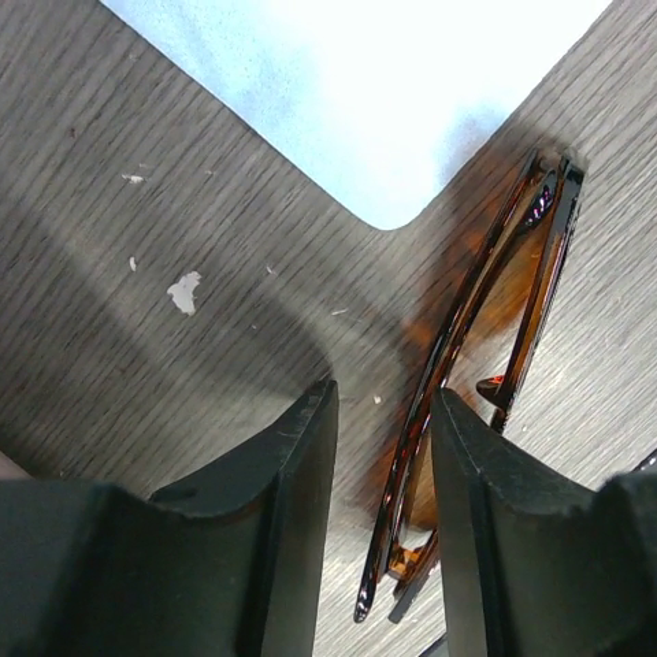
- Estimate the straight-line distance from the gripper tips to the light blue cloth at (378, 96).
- 7.6 cm
